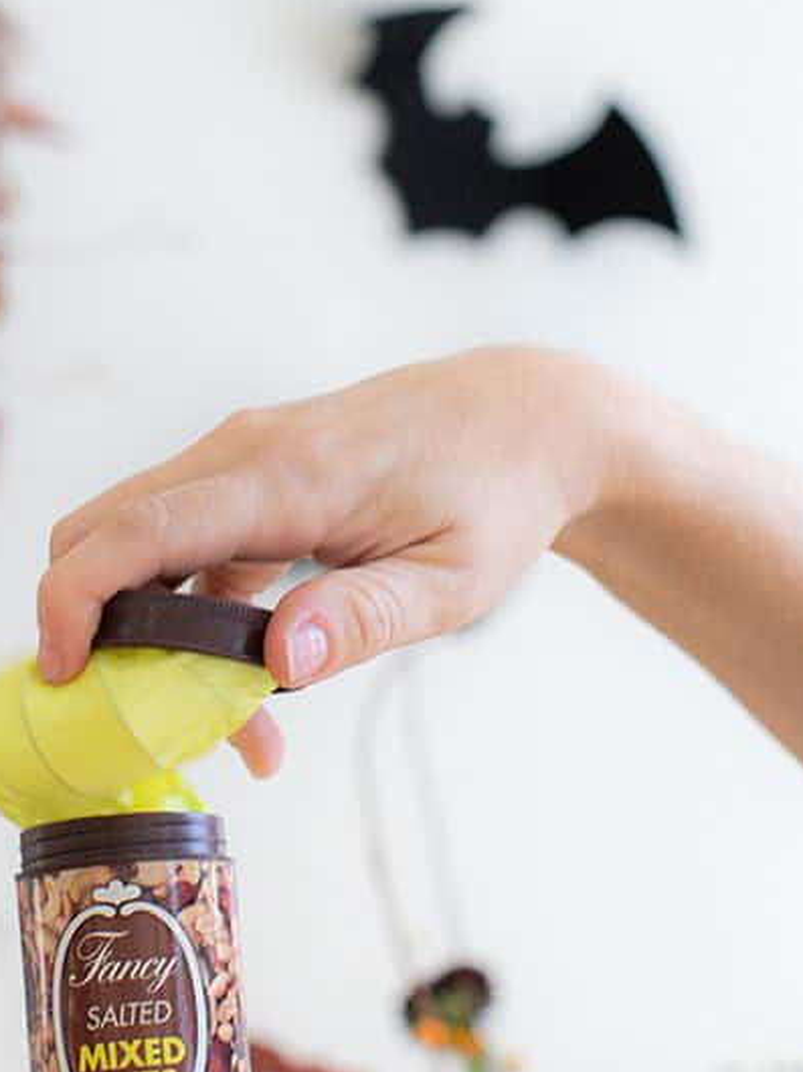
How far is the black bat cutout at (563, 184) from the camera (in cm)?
154.1
